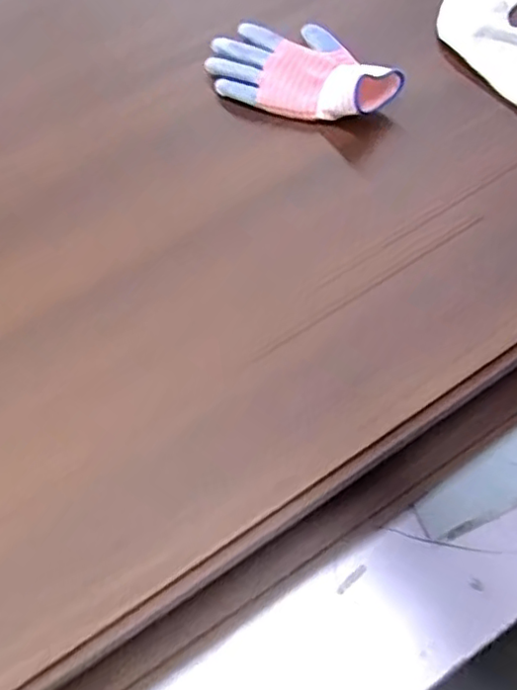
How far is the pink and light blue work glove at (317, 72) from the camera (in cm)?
61.0
